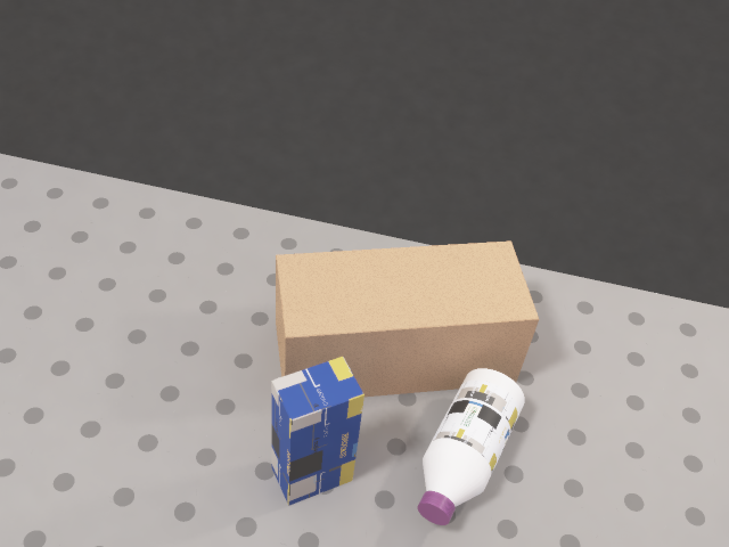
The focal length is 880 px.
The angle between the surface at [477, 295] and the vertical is 90 deg.
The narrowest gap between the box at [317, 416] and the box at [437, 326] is 4.9 centimeters.
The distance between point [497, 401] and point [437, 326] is 8.8 centimeters.
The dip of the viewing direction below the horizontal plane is 48 deg.
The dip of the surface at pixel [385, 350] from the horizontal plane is 90 deg.
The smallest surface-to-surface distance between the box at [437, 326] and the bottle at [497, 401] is 0.7 centimeters.
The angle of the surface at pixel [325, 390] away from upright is 90 deg.
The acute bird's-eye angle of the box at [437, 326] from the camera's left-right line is 9 deg.
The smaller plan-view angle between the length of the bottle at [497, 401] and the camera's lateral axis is 63 deg.
